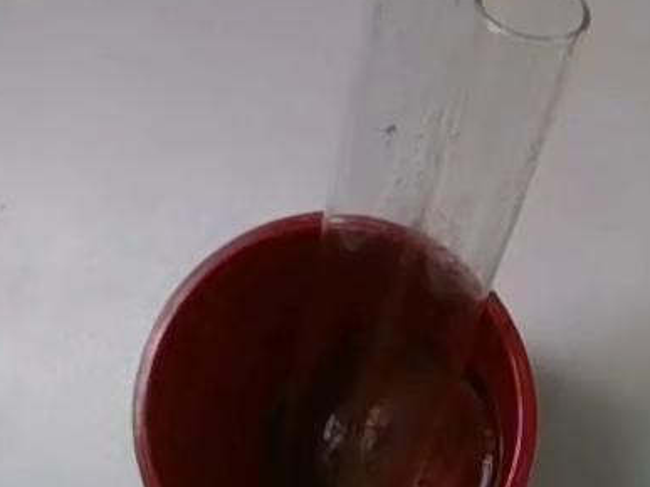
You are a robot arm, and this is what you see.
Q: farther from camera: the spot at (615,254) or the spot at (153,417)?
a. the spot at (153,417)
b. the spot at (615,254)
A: b
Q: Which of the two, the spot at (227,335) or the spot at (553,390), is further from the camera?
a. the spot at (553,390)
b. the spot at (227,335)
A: a
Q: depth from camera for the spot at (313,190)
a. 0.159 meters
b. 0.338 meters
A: b
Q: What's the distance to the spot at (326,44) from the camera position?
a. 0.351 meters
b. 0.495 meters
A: a
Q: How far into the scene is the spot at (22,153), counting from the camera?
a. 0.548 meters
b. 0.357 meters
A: b
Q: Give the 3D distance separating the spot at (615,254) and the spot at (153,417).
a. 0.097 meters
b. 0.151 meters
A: b
